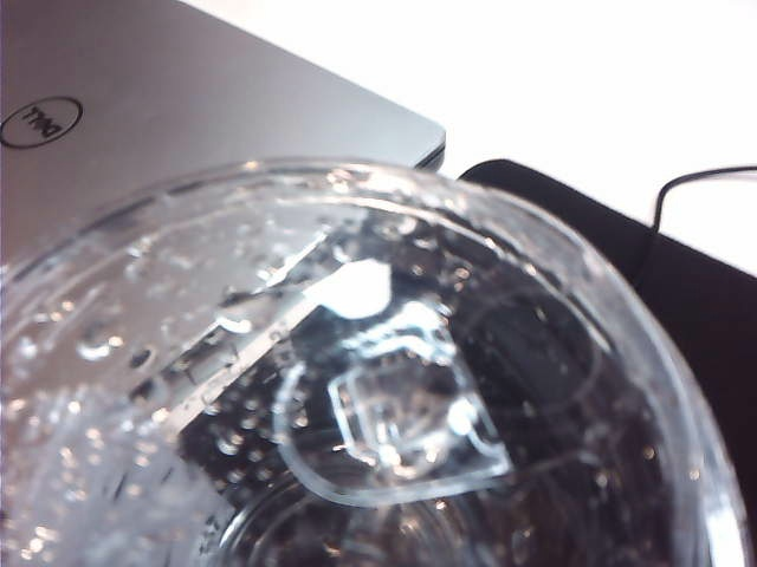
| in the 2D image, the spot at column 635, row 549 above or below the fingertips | Below. |
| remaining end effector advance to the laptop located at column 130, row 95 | 21.8cm. |
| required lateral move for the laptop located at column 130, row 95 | Left. |
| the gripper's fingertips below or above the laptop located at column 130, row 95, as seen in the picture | Below. |
